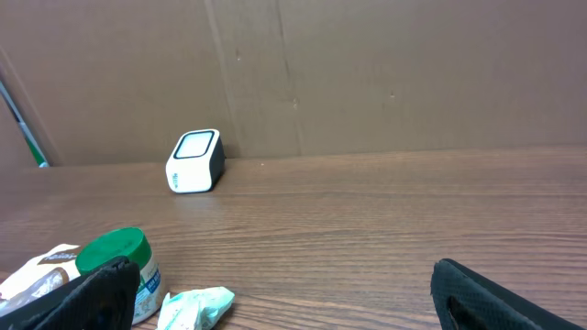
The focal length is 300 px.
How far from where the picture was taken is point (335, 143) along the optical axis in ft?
2.103

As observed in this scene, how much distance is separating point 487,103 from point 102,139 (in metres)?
0.941

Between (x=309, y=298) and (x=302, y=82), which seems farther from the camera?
(x=302, y=82)

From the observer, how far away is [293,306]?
309mm

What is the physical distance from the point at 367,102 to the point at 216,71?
1.057ft

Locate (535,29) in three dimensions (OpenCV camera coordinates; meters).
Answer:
(0.387, -0.213, 0.468)

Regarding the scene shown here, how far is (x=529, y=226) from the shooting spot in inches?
14.24

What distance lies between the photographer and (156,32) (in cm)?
63.5

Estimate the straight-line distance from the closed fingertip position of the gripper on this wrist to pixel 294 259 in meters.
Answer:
0.289

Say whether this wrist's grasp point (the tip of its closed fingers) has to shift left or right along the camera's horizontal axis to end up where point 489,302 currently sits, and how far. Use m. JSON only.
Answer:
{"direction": "right", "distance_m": 0.046}

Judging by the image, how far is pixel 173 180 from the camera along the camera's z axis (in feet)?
1.870

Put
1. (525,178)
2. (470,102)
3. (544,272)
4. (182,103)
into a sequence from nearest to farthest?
(544,272) < (525,178) < (470,102) < (182,103)

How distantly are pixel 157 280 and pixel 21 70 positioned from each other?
0.855 m

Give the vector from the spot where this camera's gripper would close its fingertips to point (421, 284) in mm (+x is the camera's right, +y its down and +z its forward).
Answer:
(137, 92, 214)

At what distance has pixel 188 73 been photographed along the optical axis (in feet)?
2.160

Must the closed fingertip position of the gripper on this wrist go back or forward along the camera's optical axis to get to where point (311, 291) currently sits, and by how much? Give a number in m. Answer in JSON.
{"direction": "forward", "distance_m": 0.229}

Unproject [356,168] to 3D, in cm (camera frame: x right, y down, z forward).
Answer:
(12.6, 0.8, 57.2)

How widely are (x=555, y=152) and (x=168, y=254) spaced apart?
657 mm

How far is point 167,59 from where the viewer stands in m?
0.657

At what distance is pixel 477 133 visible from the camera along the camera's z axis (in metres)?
0.561

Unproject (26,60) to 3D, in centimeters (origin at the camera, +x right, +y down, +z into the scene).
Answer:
(-70.7, -27.5, 78.7)

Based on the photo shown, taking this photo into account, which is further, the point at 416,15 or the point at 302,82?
the point at 302,82

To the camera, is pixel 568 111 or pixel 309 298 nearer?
pixel 309 298

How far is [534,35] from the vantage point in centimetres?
47.1

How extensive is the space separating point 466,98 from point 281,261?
0.443 meters

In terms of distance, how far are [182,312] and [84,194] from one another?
523 mm

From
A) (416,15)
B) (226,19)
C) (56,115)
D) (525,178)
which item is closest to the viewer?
(525,178)
